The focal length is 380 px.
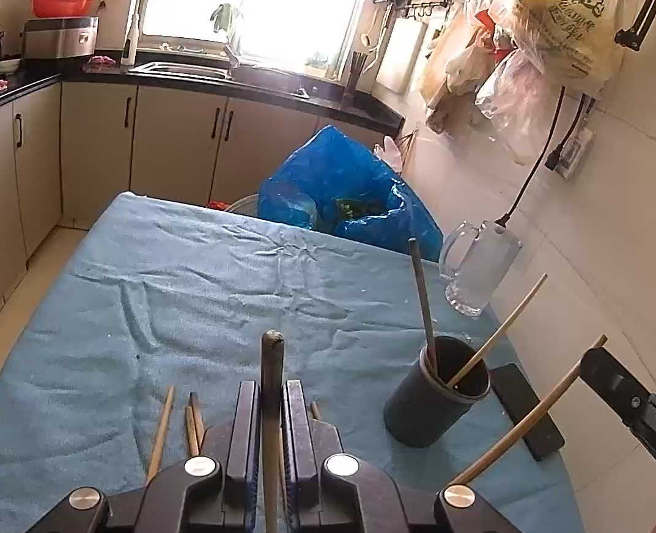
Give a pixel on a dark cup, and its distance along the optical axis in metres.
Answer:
[437, 400], 0.328 metres

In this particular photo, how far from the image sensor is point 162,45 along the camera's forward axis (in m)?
1.634

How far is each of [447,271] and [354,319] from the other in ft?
0.929

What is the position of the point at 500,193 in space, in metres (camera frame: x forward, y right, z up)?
(0.864, 0.437, 0.186)

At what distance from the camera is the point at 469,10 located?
0.773 meters

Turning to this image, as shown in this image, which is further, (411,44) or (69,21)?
(411,44)

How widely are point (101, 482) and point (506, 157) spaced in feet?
3.285

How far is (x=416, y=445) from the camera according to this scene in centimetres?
36.7

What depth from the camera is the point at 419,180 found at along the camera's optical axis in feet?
4.230

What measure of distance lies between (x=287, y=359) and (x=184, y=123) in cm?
127.6

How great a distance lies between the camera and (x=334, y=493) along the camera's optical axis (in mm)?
72

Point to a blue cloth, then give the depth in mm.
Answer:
(183, 302), 426 mm

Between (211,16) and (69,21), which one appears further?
(211,16)

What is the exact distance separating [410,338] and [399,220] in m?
0.318

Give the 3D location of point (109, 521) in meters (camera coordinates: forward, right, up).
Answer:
(0.054, -0.043, -0.053)

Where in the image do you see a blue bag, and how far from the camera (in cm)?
(342, 192), 93.6 cm

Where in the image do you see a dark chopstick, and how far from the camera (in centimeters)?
[272,375], 11.2 centimeters

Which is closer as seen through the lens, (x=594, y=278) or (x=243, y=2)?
(x=594, y=278)

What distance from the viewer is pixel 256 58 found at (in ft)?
5.883

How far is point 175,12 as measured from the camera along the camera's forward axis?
157.6 cm

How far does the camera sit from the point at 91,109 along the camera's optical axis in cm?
122.9

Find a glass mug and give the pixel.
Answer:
(480, 268)
